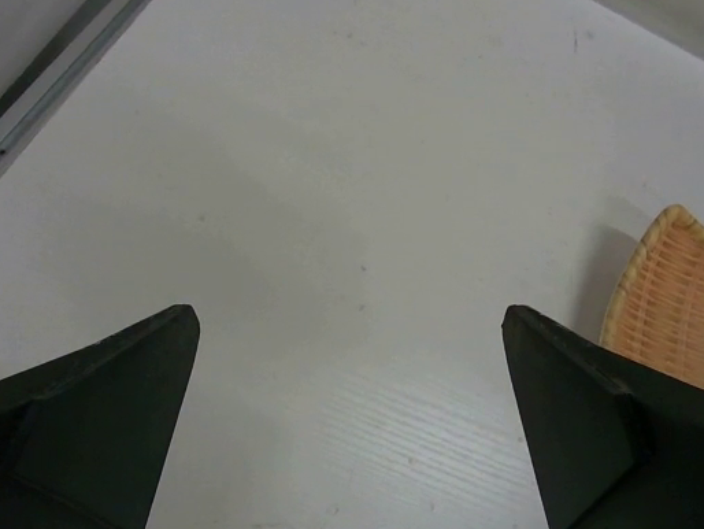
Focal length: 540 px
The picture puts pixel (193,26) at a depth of 35.7 cm.
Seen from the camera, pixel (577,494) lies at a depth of 9.8 cm.
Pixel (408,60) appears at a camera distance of 39.1 cm.
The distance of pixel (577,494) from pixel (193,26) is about 36.1 cm.
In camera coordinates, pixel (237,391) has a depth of 27.9 cm.
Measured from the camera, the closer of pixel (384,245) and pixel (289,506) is pixel (289,506).
